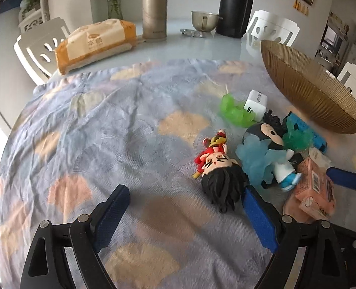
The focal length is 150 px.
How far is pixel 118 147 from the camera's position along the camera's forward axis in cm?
14.8

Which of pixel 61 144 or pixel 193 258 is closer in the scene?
pixel 193 258

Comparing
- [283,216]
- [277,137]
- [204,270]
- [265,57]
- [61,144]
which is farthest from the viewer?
[265,57]

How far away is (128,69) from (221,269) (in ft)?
1.01

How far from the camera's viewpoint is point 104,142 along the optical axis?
151 mm

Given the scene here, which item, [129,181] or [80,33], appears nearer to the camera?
[129,181]

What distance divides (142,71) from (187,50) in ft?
0.49

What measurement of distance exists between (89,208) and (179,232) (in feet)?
0.26

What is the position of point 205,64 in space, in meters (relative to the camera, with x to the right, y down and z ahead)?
(0.052, -0.152, 0.264)

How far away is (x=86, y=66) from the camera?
27.1 cm

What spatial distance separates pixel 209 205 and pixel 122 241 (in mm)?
76

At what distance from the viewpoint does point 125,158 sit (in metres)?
0.14

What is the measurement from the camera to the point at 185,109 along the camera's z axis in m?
0.19

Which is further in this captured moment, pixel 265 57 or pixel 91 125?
pixel 265 57

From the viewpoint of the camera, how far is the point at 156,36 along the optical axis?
1.163 feet

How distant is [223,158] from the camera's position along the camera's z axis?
116 mm

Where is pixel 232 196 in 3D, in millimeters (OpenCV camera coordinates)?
(39, 37, 101)

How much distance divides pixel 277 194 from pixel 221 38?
0.54m

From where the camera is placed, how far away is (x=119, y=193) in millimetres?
101

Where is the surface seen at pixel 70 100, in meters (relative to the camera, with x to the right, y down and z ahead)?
(-0.171, -0.070, 0.195)

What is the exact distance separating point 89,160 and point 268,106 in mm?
247

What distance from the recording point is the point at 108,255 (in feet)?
0.29

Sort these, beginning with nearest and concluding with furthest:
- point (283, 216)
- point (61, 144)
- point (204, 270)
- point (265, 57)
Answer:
point (283, 216) < point (204, 270) < point (61, 144) < point (265, 57)
